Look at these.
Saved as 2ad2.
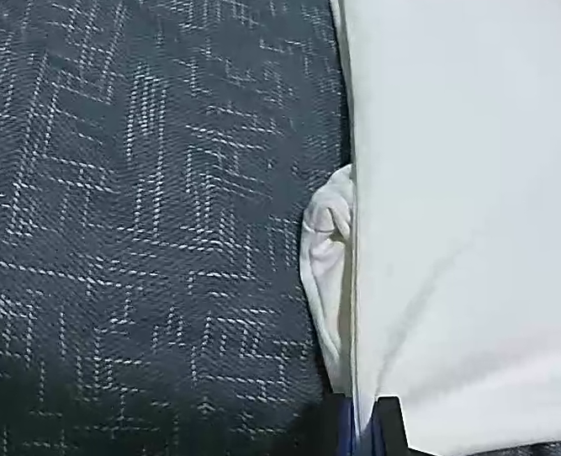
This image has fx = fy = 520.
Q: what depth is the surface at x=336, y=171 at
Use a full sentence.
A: Along the camera's viewing axis, the surface at x=336, y=171 is 16.7cm out.
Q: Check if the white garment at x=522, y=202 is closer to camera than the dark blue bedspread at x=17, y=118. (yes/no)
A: No.
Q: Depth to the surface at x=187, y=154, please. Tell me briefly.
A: The surface at x=187, y=154 appears at a camera distance of 14.5cm.
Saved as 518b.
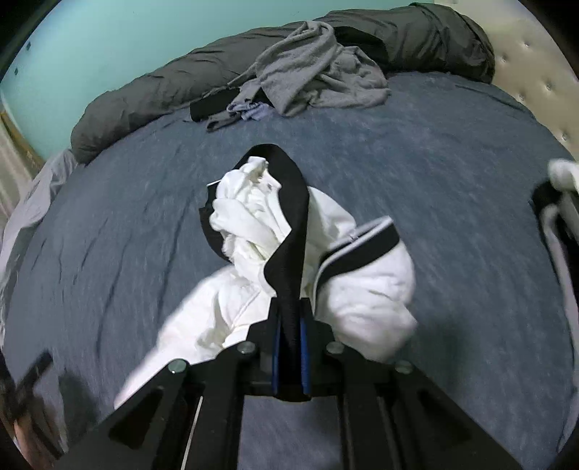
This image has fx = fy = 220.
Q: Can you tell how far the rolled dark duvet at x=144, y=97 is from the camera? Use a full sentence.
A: The distance between the lens and the rolled dark duvet at x=144, y=97 is 52.2cm.
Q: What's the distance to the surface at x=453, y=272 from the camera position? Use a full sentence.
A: In camera coordinates, the surface at x=453, y=272 has a depth of 17.0cm.
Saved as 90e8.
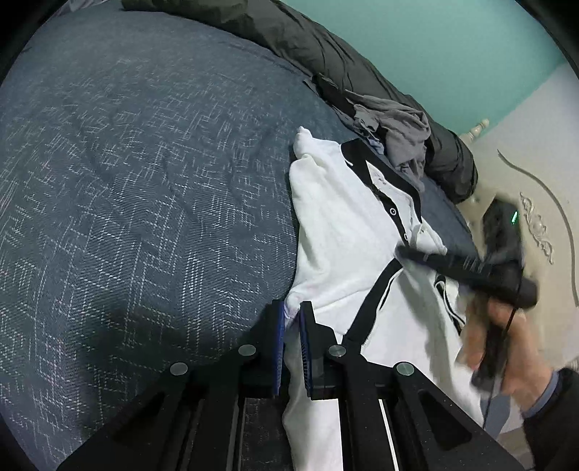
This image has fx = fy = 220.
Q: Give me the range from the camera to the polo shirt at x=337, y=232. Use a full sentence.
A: The camera's distance to the polo shirt at x=337, y=232 comes out to 19.3cm.
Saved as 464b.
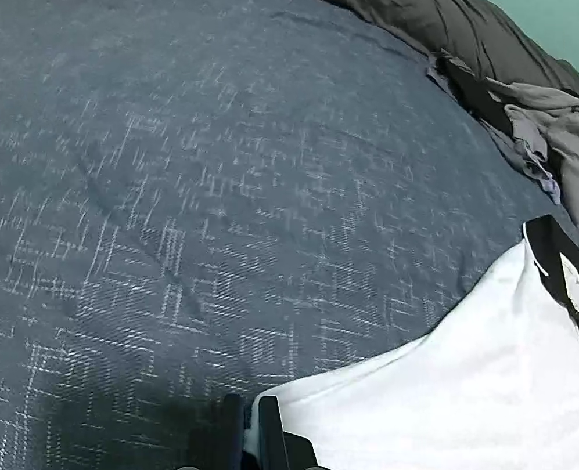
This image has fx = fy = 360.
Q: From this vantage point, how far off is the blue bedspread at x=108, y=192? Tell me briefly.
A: The blue bedspread at x=108, y=192 is at a depth of 15.3cm.
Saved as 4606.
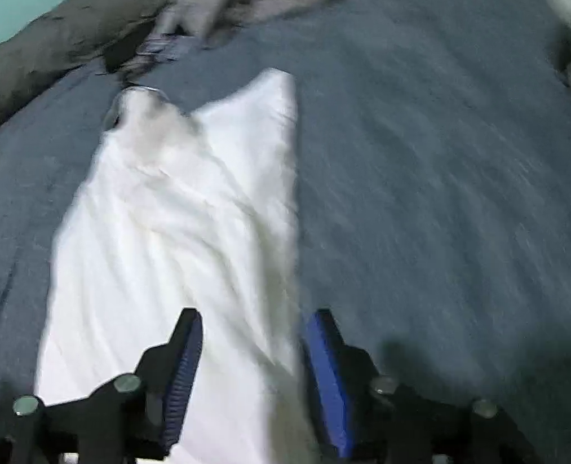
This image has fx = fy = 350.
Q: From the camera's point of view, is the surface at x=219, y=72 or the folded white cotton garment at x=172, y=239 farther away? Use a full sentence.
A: Of the folded white cotton garment at x=172, y=239 and the surface at x=219, y=72, the one sitting further away is the surface at x=219, y=72.
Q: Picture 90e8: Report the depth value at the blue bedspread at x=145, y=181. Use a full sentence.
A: The z-distance from the camera to the blue bedspread at x=145, y=181 is 11.4cm.
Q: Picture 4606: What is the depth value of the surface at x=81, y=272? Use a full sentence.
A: The surface at x=81, y=272 has a depth from the camera of 27.8cm.
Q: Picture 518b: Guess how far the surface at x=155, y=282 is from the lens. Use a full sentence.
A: The distance between the lens and the surface at x=155, y=282 is 23.8cm.
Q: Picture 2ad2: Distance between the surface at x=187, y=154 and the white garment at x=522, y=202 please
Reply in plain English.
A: Straight-line distance, the surface at x=187, y=154 to the white garment at x=522, y=202: 13.8cm.
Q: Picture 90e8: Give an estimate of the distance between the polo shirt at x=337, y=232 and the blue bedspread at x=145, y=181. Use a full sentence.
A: The distance of the polo shirt at x=337, y=232 from the blue bedspread at x=145, y=181 is about 15.6cm.
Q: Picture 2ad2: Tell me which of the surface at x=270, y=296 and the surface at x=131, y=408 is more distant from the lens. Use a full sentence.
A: For the surface at x=270, y=296 versus the surface at x=131, y=408, the deeper object is the surface at x=270, y=296.
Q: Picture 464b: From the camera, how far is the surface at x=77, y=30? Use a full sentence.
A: In camera coordinates, the surface at x=77, y=30 has a depth of 24.4cm.
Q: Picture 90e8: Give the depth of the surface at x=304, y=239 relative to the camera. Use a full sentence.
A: Seen from the camera, the surface at x=304, y=239 lies at a depth of 17.0cm.
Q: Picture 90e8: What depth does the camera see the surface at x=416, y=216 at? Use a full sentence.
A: Looking through the camera, the surface at x=416, y=216 is about 40.1cm away.
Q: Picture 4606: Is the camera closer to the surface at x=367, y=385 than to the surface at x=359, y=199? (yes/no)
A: Yes.
